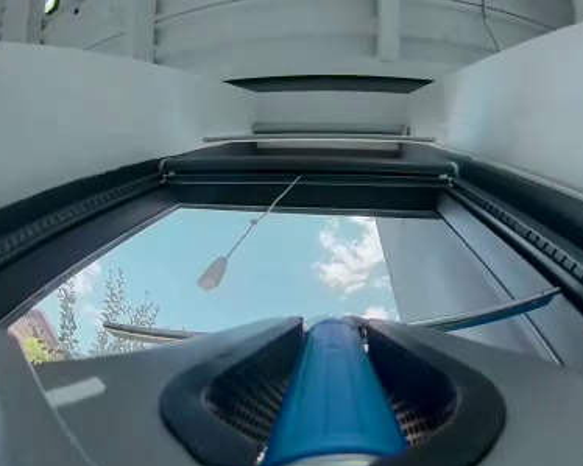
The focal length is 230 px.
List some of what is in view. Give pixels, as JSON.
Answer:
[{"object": "blue handle", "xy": [329, 395]}, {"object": "blade", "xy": [496, 314]}]

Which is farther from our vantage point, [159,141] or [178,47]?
[178,47]

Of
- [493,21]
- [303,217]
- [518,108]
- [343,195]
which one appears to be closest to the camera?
[518,108]

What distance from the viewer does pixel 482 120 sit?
35.4 cm

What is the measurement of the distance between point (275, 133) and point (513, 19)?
1.764 metres

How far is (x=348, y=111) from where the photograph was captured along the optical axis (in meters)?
1.026

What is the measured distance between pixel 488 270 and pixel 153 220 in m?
0.657

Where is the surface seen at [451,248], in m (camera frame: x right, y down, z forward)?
(0.298, 0.037, 0.382)

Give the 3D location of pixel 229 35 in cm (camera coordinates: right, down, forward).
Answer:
(-46.1, -126.5, 123.9)

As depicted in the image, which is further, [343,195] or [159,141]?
[159,141]

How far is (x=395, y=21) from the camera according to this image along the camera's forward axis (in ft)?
2.815

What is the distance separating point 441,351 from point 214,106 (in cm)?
91.6

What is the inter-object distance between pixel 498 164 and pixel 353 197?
293mm

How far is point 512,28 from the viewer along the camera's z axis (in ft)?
2.464

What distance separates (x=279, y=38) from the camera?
118.7 cm

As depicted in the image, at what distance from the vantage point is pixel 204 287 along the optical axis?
0.416 metres

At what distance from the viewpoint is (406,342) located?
0.079m

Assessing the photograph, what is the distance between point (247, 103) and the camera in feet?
3.289
